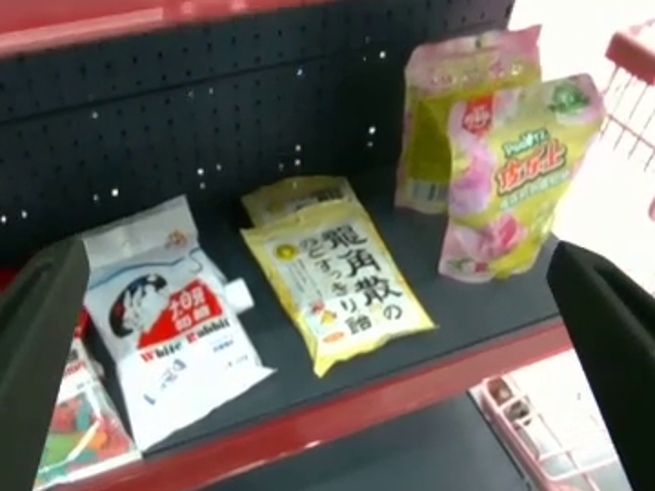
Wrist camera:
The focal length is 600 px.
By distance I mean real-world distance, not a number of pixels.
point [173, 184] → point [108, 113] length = 11.4cm
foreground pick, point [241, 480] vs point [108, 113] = point [108, 113]
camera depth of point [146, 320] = 52.7cm
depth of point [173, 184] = 65.8cm
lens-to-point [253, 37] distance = 58.6cm
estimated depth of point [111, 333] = 51.8cm
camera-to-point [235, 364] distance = 52.8cm
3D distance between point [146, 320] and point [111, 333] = 3.2cm
